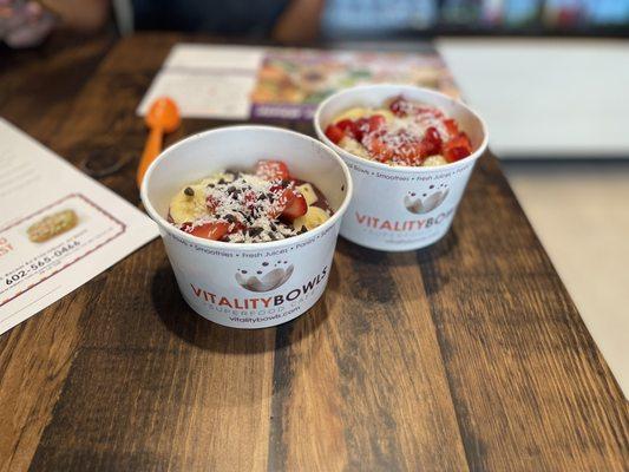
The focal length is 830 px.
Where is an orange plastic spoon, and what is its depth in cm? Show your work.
Pixel: (158, 128)
Opposite edges: (138, 187), (170, 99)
Apparent span = sqrt((170 - 138)**2 + (187 - 99)**2) = 94 px
Physical span ~ 7.0 cm
Distance = focal length * physical span / apparent span = 830 * 7.0 / 94 = 61.8 cm
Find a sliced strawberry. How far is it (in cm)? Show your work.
Pixel: (209, 230)
Opposite edges: (185, 231), (228, 229)
Apparent span = sqrt((228 - 185)**2 + (231 - 229)**2) = 43 px
Physical span ~ 2.3 cm
Distance = focal length * physical span / apparent span = 830 * 2.3 / 43 = 44.4 cm
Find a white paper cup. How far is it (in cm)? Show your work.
Pixel: (249, 266)
Opposite edges: (230, 126), (263, 327)
Apparent span = sqrt((263 - 230)**2 + (327 - 126)**2) = 204 px
Physical span ~ 11.3 cm
Distance = focal length * physical span / apparent span = 830 * 11.3 / 204 = 46.0 cm
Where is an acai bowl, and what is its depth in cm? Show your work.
Pixel: (401, 161)
Opposite edges: (386, 84), (418, 248)
Apparent span = sqrt((418 - 386)**2 + (248 - 84)**2) = 167 px
Physical span ~ 10.3 cm
Distance = focal length * physical span / apparent span = 830 * 10.3 / 167 = 51.2 cm
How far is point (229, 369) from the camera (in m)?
0.45
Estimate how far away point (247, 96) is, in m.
0.68
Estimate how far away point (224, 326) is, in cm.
47.2
